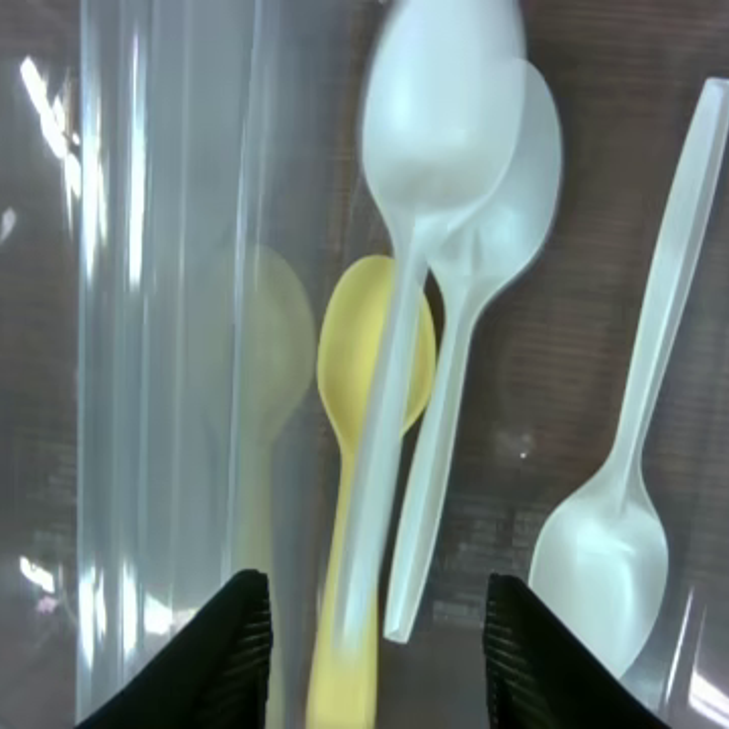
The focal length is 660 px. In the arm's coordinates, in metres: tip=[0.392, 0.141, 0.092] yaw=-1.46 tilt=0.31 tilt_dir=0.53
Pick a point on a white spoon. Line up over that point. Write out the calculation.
White spoon: pixel (444, 92)
Spot straight below the gripper: (422, 434)
Offset right in the image: about 0.005 m
Offset up in the image: about 0.093 m
Image right, in the arm's axes = (cos(yaw), sin(yaw)) = (cos(-1.46), sin(-1.46)) = (0.111, -0.994)
Image up, in the arm's axes = (-sin(yaw), cos(yaw)) = (0.994, 0.111)
Move = offset right * image right + offset up * image up = 0.005 * (0.111, -0.994) + 0.093 * (0.994, 0.111) = (0.093, 0.005) m
Goal = tip + move = (0.392, 0.141) + (0.093, 0.005) = (0.485, 0.146) m
Distance to move = sqrt(0.093^2 + 0.005^2) = 0.093 m
Already lined up (within 0.02 m)? 0.093 >= 0.02, so no
